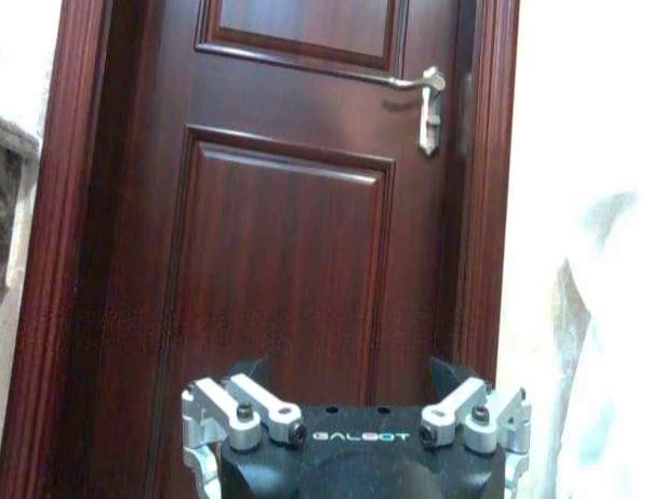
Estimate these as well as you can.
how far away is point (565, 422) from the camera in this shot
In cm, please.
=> 63.9 cm
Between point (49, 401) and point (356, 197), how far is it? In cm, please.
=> 61.4 cm
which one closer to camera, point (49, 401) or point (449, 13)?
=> Point (49, 401)
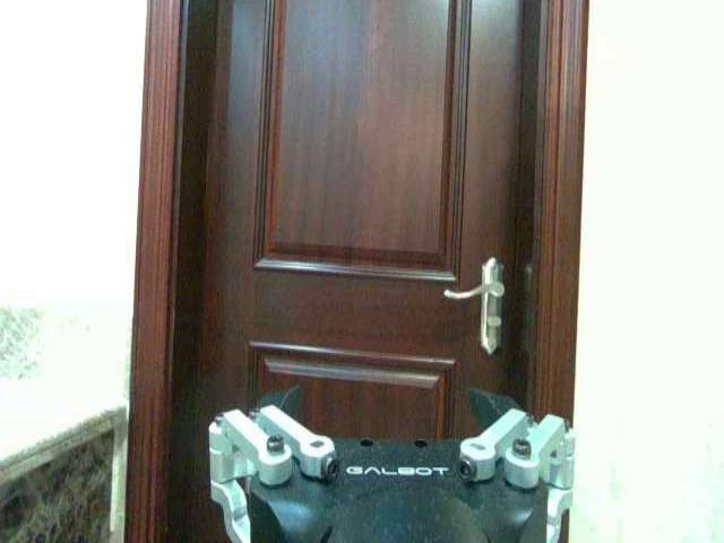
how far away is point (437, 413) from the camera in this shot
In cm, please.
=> 78.2 cm
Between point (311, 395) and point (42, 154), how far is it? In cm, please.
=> 66.9 cm
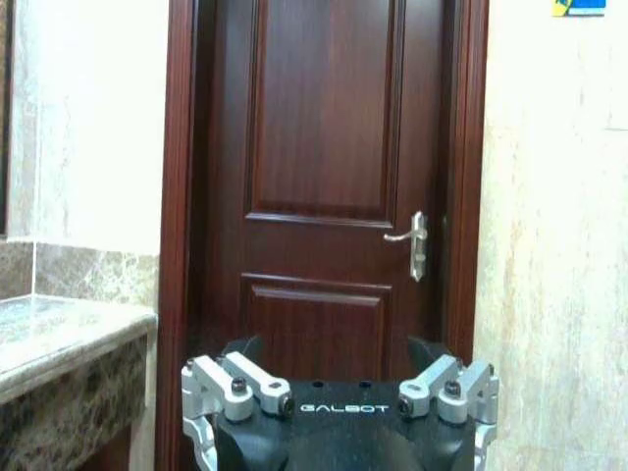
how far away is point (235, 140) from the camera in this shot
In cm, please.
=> 96.2 cm
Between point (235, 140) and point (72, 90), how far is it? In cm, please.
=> 46.4 cm
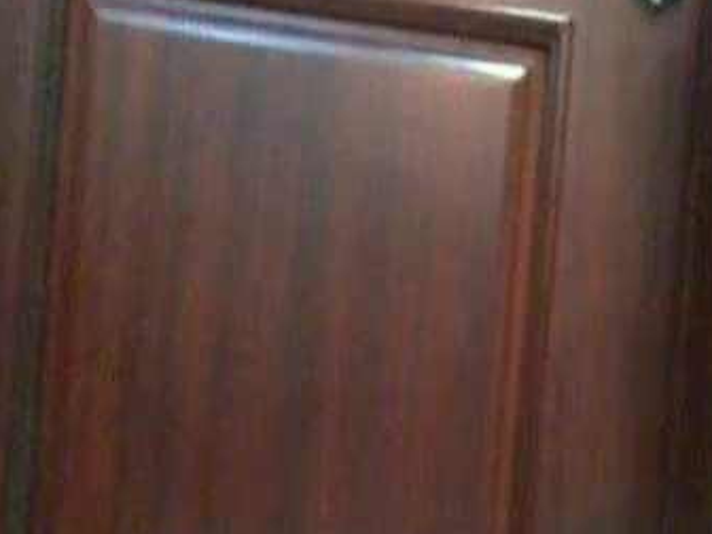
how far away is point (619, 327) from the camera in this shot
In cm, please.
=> 57.2 cm
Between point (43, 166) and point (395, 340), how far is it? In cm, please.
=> 31.3 cm
